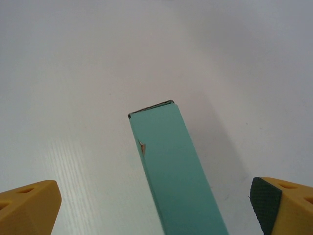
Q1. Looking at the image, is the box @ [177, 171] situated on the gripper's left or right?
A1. Right

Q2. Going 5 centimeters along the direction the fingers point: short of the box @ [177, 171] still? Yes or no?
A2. No

